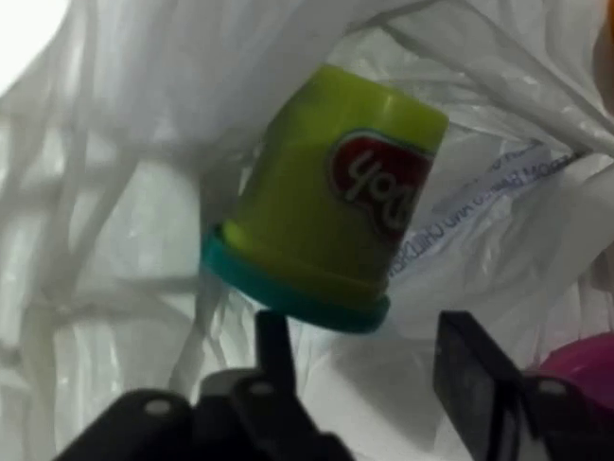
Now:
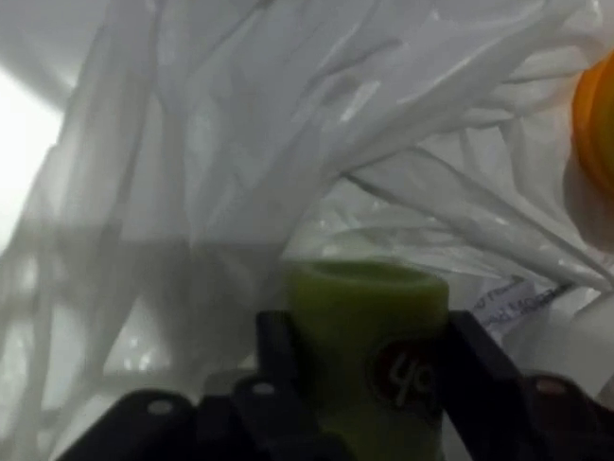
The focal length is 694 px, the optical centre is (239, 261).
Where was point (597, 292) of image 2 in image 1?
[611, 160]
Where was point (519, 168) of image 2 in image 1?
[553, 30]
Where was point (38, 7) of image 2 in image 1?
out of view
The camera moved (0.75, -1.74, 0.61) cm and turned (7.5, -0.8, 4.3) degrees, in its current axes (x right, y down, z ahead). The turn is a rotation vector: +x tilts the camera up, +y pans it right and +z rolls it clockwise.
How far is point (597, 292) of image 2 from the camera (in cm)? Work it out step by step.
Same point in image 1: (611, 160)
Lens distortion: small
Corrected for the turn = (611, 160) rotated by (-7.5, 0.8, -4.3) degrees = (613, 223)
Shift in y = 223 − 292 = -69 px
Pixels from centre = 223 − 261 = -38 px
Depth = (focal length × move down − pixels from centre × move ahead) / shift = (694 × (-1.74) − (-38) × 0.61) / (-69) = (-1207.56 − (-23.18)) / (-69) = -1184.38 / (-69) = 17.2 cm
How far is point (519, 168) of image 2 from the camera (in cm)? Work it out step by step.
Same point in image 1: (553, 30)
Lens distortion: small
Corrected for the turn = (553, 30) rotated by (-7.5, 0.8, -4.3) degrees = (539, 104)
Shift in y = 104 − 168 = -64 px
Pixels from centre = 104 − 261 = -157 px
Depth = (focal length × move down − pixels from centre × move ahead) / shift = (694 × (-1.74) − (-157) × 0.61) / (-64) = (-1207.56 − (-95.77)) / (-64) = -1111.79 / (-64) = 17.4 cm
